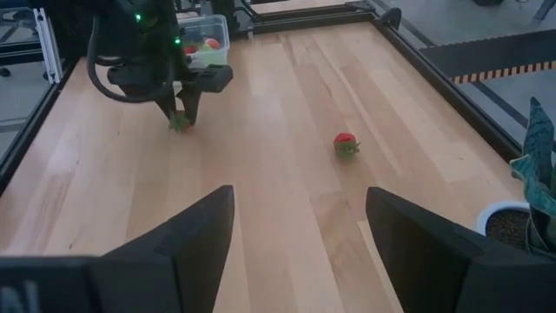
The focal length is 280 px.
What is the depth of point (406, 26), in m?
2.60
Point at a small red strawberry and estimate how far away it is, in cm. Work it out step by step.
Position in the image: (346, 144)
Endpoints: (347, 133), (347, 157)
Span in the image = 157 - 133 = 24 px
Physical span ≈ 3.6 cm
Distance from the camera = focal length × physical span / span in the image = 280 × 3.6 / 24 = 42.0 cm
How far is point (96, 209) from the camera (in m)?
0.38
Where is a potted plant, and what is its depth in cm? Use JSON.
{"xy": [533, 169], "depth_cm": 14.3}
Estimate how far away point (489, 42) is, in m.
2.31
